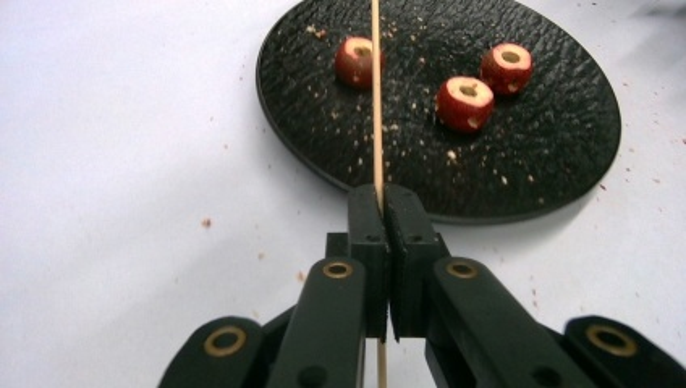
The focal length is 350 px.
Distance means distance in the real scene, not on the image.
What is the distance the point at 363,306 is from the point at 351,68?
167 mm

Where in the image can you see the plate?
(565, 152)

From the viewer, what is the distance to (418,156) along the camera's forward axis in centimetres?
18.5

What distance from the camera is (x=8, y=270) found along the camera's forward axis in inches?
5.98

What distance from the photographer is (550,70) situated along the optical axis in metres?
0.224

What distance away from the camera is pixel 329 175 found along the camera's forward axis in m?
0.159

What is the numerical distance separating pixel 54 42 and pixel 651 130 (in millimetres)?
396

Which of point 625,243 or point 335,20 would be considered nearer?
point 625,243

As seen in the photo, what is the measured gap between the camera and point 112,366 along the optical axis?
13.4cm

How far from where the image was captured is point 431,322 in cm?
7.4

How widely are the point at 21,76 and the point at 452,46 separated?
277 mm

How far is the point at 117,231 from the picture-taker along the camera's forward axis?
164mm

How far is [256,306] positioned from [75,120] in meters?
0.156

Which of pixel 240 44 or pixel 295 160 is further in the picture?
pixel 240 44

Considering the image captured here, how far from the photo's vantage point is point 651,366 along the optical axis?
51mm

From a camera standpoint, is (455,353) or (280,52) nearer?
(455,353)

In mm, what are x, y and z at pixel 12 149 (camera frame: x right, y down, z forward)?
(-177, -24, 186)

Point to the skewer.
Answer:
(376, 97)

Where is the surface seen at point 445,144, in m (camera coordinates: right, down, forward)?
(0.056, -0.027, 0.192)
